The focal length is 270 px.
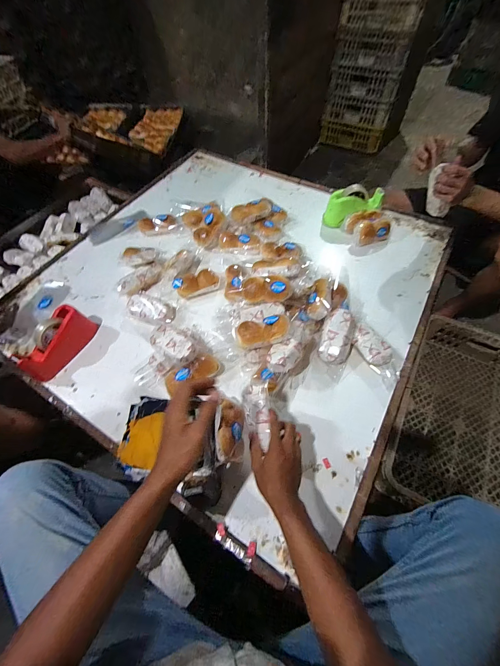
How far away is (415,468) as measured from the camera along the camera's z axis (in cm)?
81.5

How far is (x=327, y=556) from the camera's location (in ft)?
1.257

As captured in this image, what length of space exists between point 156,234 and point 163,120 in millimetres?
1333

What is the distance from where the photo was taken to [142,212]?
1.094 meters

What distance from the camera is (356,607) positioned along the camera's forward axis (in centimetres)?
34.4

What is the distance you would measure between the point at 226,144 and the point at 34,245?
57.81 inches

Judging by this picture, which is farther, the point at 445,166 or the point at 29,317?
the point at 29,317

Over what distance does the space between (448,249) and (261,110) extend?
3.315ft

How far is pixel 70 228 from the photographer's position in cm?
122.1

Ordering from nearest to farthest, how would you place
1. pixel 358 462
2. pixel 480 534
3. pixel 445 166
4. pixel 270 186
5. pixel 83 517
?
pixel 480 534
pixel 83 517
pixel 358 462
pixel 445 166
pixel 270 186

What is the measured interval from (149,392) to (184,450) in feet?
1.313

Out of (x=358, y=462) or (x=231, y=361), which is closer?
(x=358, y=462)

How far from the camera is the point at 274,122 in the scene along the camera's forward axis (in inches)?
53.44

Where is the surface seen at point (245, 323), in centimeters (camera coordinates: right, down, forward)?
(-1.2, -2.2, 67.0)

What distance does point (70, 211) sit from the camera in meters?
1.258

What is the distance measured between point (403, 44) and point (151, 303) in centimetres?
183.4

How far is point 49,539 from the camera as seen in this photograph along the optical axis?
1.386 ft

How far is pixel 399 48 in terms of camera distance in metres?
1.405

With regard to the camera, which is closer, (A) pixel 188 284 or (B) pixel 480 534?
(B) pixel 480 534

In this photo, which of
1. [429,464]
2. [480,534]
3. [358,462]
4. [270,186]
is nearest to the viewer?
[480,534]

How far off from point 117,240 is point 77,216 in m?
0.429

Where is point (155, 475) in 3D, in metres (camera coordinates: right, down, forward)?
(-0.119, 0.180, 0.346)

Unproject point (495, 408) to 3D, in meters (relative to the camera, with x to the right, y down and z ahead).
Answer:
(0.803, 0.249, 0.897)
